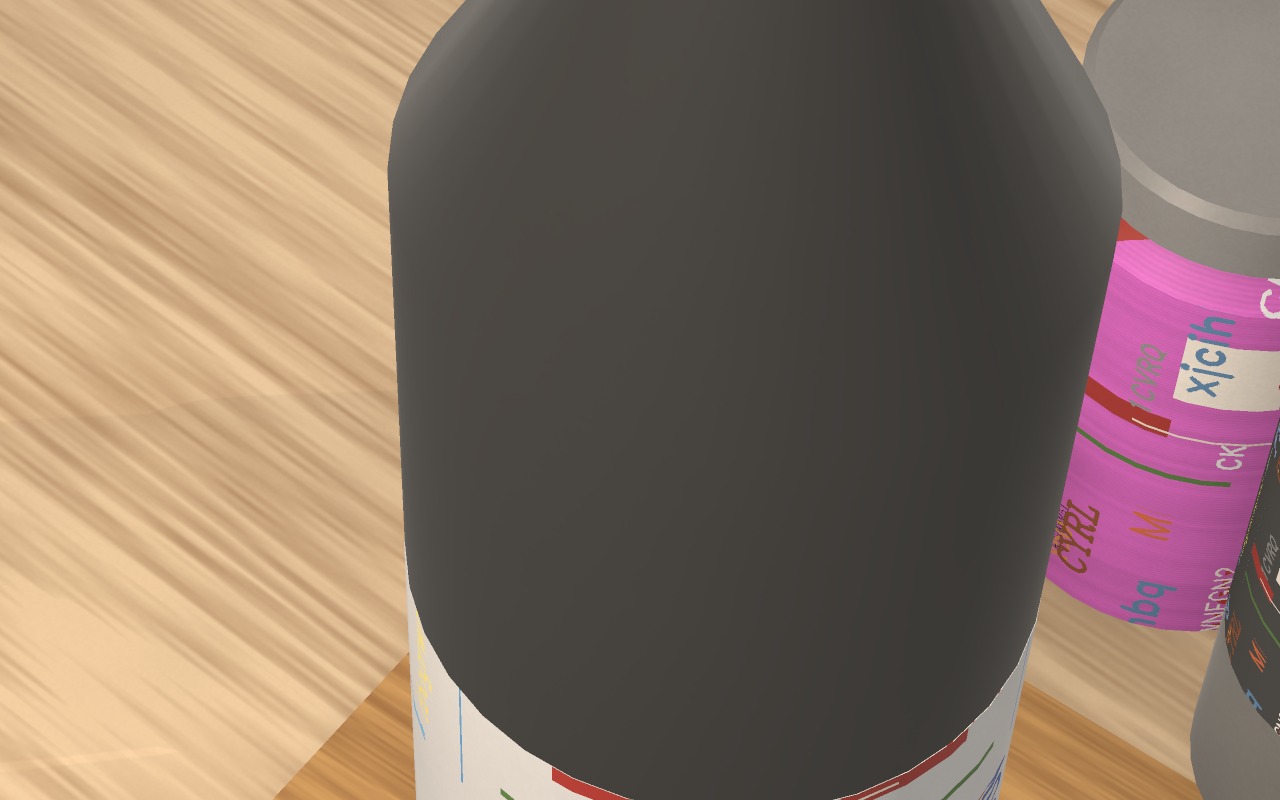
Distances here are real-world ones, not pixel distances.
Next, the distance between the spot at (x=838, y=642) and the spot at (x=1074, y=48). about 351 millimeters
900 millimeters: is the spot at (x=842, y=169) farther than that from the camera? nope
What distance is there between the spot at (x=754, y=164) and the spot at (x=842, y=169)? about 10 millimeters
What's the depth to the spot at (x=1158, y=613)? about 646 millimeters
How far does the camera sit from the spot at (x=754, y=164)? about 373 millimeters
